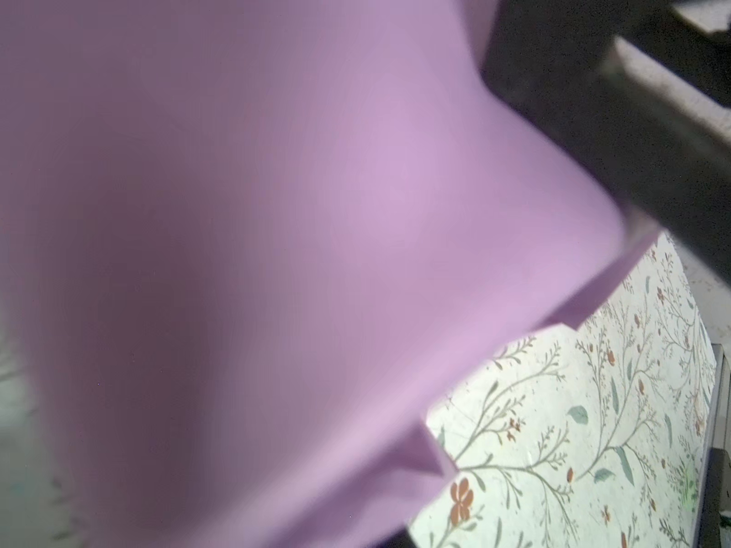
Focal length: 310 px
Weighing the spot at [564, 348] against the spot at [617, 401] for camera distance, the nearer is the spot at [564, 348].
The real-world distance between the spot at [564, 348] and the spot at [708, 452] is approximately 28 centimetres.
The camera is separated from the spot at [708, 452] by 32 centimetres.
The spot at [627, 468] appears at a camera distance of 22 centimetres.
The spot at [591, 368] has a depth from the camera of 21 centimetres.
